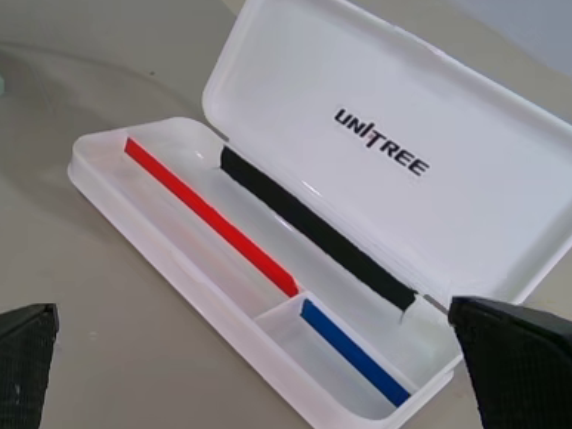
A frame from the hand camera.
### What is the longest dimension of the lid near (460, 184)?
20.4 cm.

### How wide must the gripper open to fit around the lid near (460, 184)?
9.4 cm.

